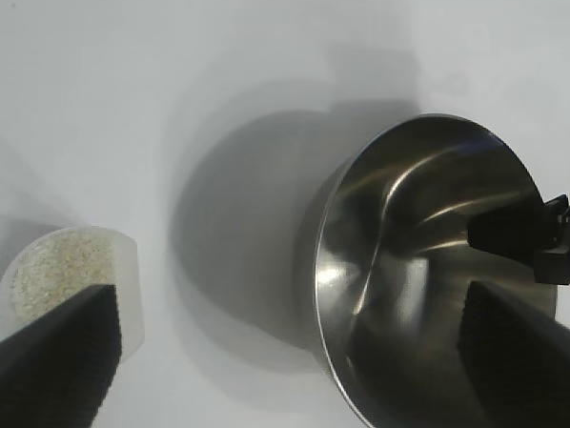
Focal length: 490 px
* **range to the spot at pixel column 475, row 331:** 11.6 centimetres
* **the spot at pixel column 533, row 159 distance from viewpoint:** 50.4 centimetres
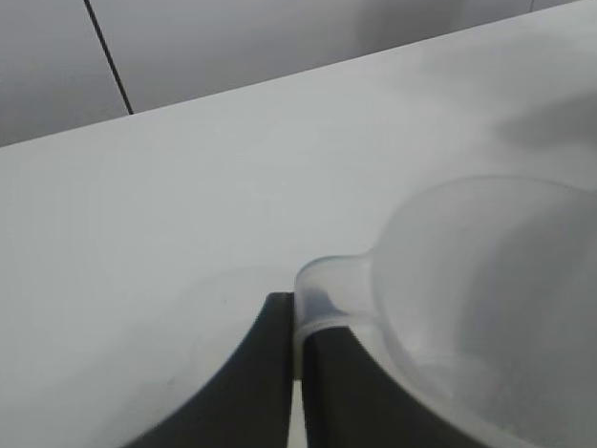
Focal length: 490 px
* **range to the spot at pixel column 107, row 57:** 35.4 centimetres
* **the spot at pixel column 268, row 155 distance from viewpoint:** 30.1 centimetres
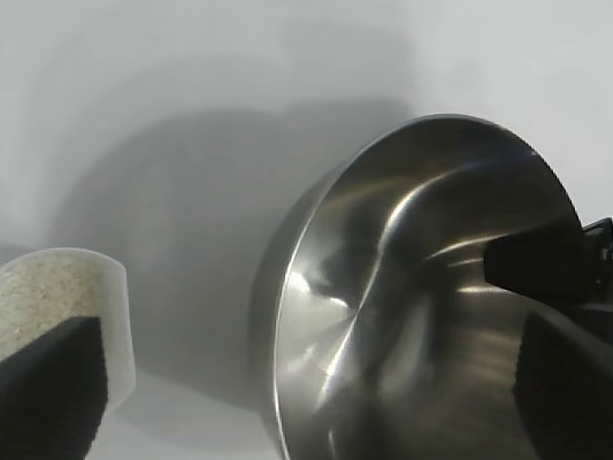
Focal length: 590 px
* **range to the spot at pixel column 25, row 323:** 27.5 centimetres
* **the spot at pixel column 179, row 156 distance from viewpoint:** 34.5 centimetres
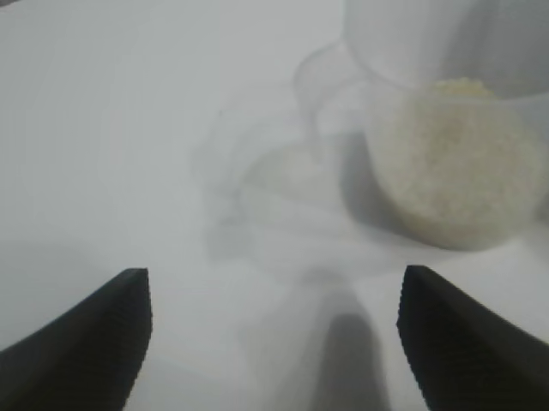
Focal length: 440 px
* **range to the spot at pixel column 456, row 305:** 9.6 centimetres
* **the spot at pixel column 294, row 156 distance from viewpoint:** 21.1 centimetres
